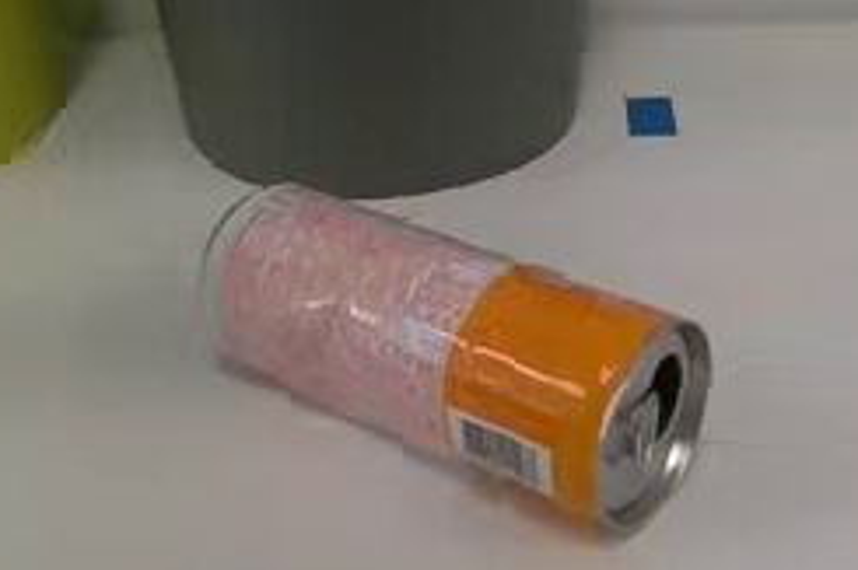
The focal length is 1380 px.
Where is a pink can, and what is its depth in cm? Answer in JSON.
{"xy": [460, 365], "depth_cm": 32.4}
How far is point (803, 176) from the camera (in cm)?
49.5
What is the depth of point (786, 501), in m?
0.339
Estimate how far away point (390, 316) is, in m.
0.337
